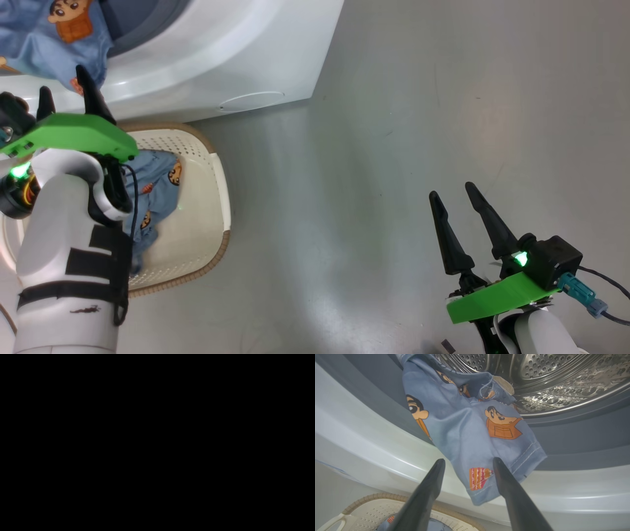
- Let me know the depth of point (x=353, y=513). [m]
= 0.198
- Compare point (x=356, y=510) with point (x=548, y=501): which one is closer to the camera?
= point (x=548, y=501)
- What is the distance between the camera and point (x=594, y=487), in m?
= 0.111
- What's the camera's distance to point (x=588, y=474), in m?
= 0.103
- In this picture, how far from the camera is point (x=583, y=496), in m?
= 0.123
